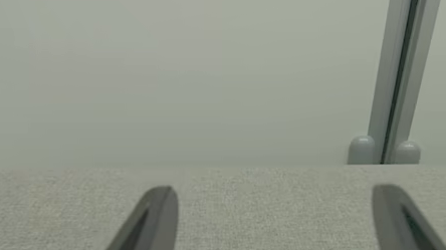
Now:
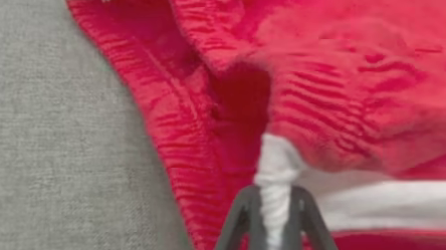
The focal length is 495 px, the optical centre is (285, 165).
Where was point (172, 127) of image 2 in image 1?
out of view
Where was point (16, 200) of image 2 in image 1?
out of view
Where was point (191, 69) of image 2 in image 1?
out of view
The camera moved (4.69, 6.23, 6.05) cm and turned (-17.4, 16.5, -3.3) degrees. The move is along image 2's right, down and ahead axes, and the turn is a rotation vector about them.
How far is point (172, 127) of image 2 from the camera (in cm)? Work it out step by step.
Same point in image 1: out of view, so can't triangulate
Depth by eye: about 17.0 cm
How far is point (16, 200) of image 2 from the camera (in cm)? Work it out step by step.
Same point in image 1: out of view, so can't triangulate
Depth by eye: about 14.8 cm
